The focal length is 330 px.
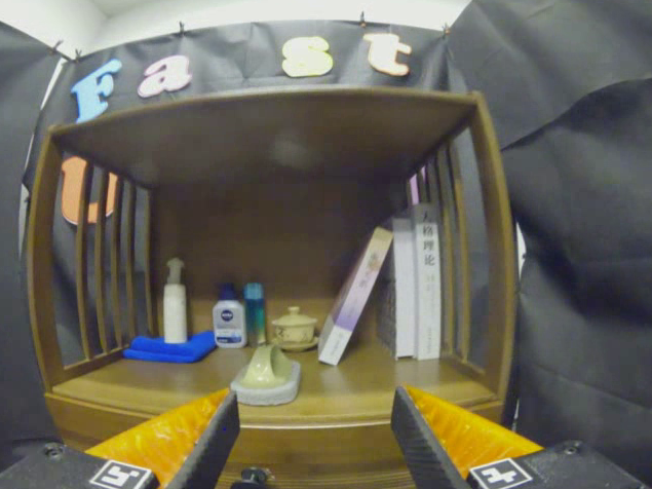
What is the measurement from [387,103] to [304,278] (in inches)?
15.88

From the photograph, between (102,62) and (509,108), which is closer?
(509,108)

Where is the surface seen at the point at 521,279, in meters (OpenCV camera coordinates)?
(0.609, 0.117, 0.894)

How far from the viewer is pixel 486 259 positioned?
924 millimetres

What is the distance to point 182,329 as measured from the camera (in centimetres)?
55.9

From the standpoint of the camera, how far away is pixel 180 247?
2.038ft

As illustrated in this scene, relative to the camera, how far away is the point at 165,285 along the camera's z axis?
57.4cm

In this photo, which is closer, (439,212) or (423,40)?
(439,212)

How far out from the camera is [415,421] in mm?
107

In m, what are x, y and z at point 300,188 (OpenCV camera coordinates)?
(-0.050, -0.127, 0.644)

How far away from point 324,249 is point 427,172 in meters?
0.256

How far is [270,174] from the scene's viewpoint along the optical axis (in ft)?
1.903

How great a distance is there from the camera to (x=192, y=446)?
0.086m

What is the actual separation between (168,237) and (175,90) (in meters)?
0.768

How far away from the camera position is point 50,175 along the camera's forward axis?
0.308 m

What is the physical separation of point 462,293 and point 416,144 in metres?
0.251

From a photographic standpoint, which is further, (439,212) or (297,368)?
(439,212)
